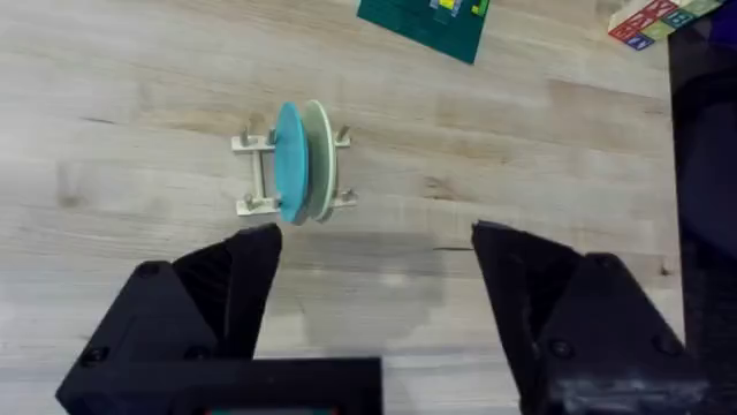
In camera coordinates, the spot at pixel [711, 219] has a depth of 107.1 cm.
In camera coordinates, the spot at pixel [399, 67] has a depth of 51.7 cm.
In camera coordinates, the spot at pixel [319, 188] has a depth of 38.2 cm.
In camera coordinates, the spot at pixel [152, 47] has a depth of 44.8 cm.
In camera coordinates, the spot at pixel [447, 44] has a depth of 53.6 cm.
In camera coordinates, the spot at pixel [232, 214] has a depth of 44.4 cm.
